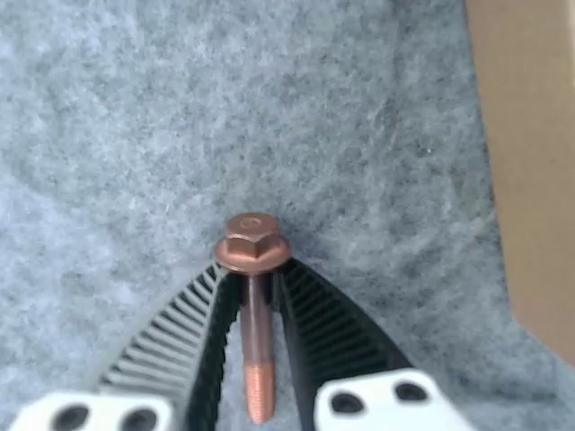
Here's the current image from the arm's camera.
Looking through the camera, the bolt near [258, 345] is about 125 millimeters away.
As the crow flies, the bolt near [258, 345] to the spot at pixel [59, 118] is 92 millimeters.
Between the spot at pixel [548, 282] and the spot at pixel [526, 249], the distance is 11 millimeters.
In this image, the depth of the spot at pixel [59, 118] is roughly 123 millimeters.
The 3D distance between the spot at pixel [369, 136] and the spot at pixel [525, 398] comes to 105 millimeters.
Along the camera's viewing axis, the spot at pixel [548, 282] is 109 millimeters out.
